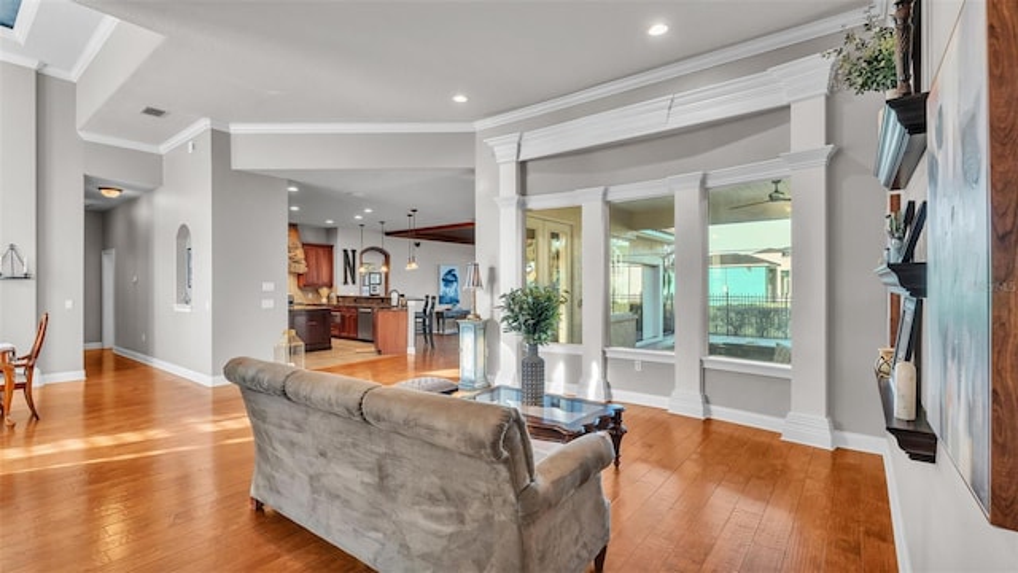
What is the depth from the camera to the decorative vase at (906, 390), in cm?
161.0
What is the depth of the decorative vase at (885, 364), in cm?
239.3
